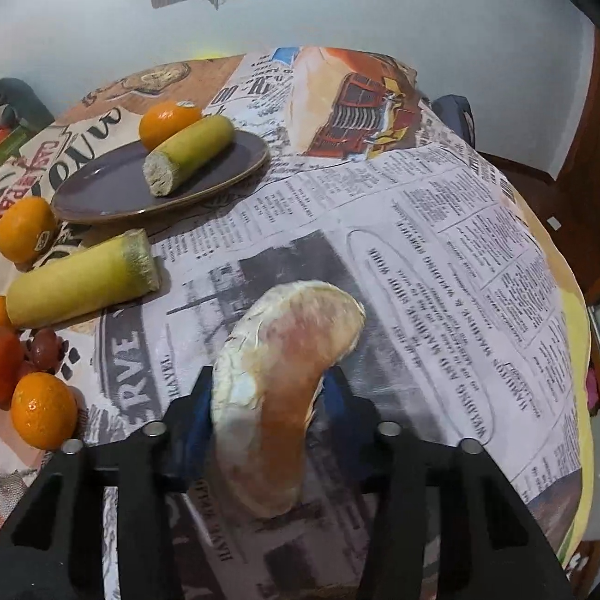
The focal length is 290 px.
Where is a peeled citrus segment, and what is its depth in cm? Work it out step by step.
Position in the image: (301, 327)
Edges: (214, 370), (313, 407)
Span in pixels = sqrt((313 - 214)^2 + (407 - 370)^2) = 106 px
Physical span: about 3.9 cm
Distance = focal length * physical span / span in pixels = 290 * 3.9 / 106 = 10.7 cm
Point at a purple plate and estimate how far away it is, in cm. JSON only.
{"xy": [109, 188], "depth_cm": 21.0}
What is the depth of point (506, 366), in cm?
10.7
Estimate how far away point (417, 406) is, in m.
0.106
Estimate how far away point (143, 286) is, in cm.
13.6
